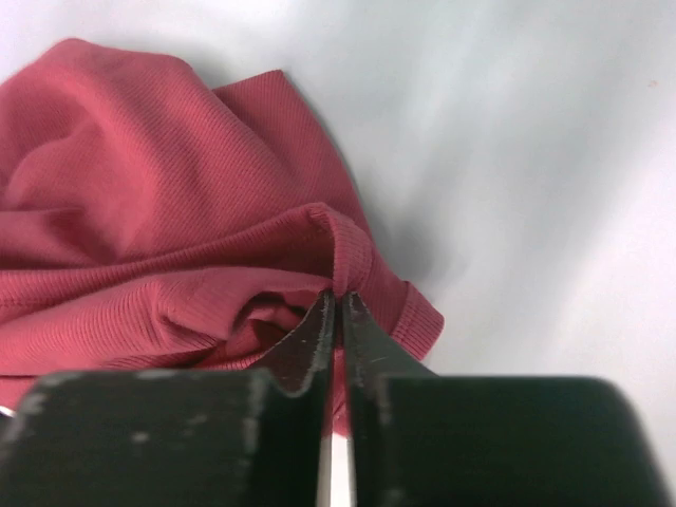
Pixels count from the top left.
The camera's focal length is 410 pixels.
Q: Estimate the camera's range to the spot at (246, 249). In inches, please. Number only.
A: 6.3
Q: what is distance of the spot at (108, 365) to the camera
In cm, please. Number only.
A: 15.2
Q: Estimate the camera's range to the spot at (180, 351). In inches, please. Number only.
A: 5.7
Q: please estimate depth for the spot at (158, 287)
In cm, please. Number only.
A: 14.1
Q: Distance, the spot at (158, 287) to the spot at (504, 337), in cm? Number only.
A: 14.0
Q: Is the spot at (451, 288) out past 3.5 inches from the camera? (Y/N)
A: Y
